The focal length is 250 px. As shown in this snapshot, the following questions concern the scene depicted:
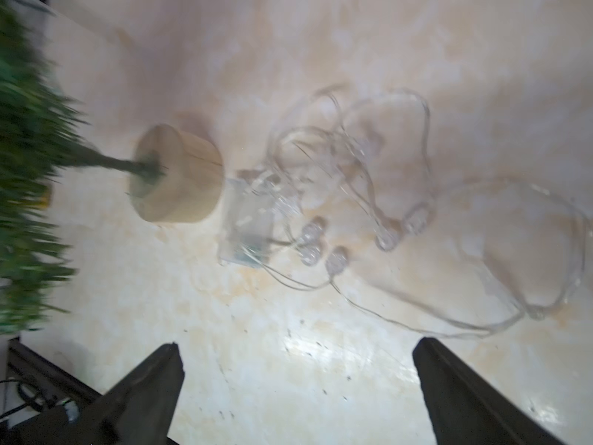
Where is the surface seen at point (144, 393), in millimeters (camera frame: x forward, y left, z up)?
(77, 46, -48)

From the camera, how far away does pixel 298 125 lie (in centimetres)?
23.9

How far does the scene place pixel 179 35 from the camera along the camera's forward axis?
1.077 feet

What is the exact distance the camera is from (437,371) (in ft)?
0.275

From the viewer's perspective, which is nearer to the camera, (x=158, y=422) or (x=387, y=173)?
(x=158, y=422)

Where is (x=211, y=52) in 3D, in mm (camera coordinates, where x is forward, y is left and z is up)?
(299, 103, 194)

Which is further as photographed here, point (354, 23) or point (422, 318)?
point (354, 23)

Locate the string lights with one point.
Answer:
(376,200)

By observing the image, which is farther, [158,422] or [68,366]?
[68,366]

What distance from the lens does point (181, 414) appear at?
295mm

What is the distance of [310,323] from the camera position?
8.84 inches

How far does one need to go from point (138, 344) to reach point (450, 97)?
43.3cm

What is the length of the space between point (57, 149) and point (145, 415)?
176 millimetres

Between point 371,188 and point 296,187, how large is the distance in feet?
0.231

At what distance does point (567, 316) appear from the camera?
150mm

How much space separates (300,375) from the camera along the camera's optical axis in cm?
22.7

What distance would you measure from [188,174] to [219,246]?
0.263 ft

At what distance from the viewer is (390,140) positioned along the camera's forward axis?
7.85 inches
